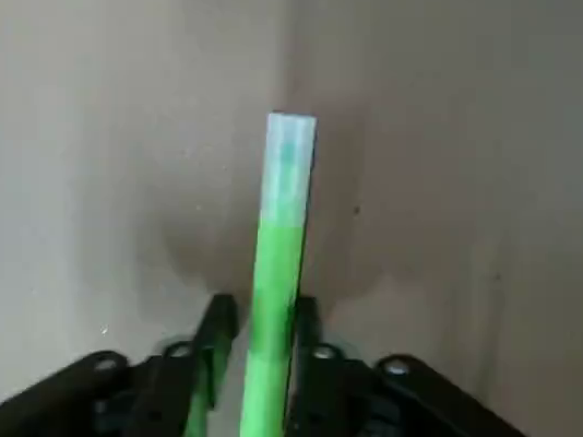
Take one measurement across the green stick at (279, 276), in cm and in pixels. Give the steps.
Actual size ≈ 1.4 cm
Edge pixels: (255, 274), (298, 278)
Size in pixels = √((298 − 255)² + (278 − 274)²) = 43 px
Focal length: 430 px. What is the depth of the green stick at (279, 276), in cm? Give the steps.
Distance = focal length × actual size ÷ size in pixels = 430 × 1.4 ÷ 43 = 14.0 cm
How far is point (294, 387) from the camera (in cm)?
15.4
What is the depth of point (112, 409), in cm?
9.8
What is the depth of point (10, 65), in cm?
13.6
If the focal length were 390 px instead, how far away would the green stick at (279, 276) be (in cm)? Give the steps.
Distance = focal length × actual size ÷ size in pixels = 390 × 1.4 ÷ 43 = 12.7 cm
